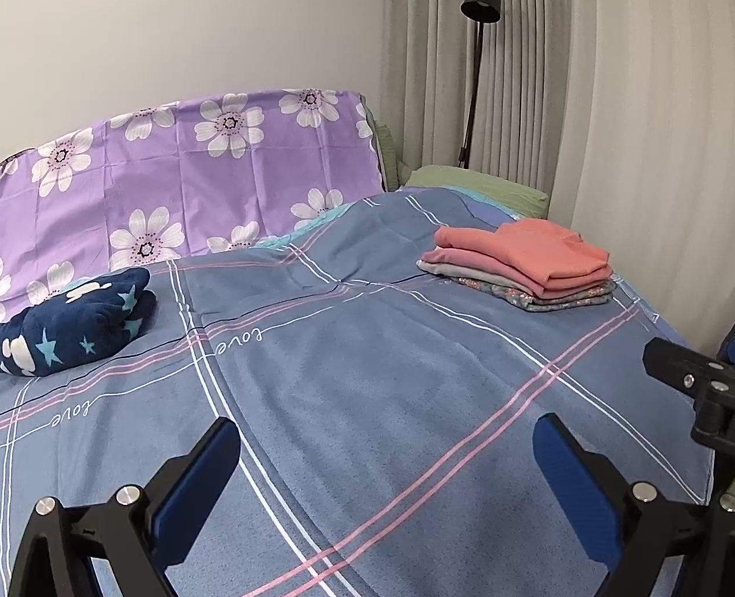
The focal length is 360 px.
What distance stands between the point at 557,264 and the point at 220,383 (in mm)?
463

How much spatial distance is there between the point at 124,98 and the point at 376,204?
0.995 meters

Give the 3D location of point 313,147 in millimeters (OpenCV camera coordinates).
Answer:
(-196, -537, 1174)

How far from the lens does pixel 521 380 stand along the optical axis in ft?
1.128

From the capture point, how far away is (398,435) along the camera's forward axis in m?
0.292

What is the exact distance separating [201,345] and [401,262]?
0.445m

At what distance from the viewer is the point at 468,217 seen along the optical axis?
858 millimetres

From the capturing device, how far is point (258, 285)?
0.715 m

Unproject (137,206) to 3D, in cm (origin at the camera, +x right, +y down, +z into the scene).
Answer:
(-68.9, -28.3, 87.6)

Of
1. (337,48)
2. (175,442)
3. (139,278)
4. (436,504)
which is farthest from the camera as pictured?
(337,48)

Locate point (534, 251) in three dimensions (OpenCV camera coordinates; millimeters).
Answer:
(244, -72, 479)

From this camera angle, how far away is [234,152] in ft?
3.401

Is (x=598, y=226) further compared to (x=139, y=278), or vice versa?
(x=598, y=226)

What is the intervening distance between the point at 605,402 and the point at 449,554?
0.802 ft

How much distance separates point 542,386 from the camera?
336 mm

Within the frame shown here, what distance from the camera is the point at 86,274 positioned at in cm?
78.2

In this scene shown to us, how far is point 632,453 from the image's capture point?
0.255 meters

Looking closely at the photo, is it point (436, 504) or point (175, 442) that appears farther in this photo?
point (175, 442)

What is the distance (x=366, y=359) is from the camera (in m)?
0.383

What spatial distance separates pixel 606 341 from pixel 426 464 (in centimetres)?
33.0

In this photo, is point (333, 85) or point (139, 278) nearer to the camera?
point (139, 278)

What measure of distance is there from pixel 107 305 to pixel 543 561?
1.976 feet

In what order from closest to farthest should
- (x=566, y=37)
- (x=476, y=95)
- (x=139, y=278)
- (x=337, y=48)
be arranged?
(x=139, y=278)
(x=566, y=37)
(x=476, y=95)
(x=337, y=48)
